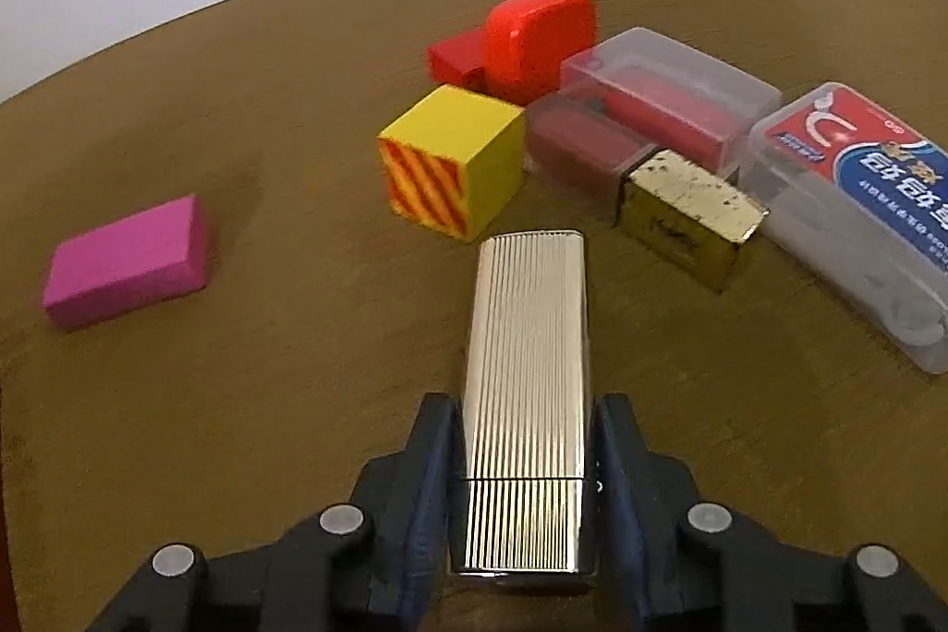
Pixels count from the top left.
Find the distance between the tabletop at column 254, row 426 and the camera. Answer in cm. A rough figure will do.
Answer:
about 12 cm
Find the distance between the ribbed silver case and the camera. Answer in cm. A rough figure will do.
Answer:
about 11 cm
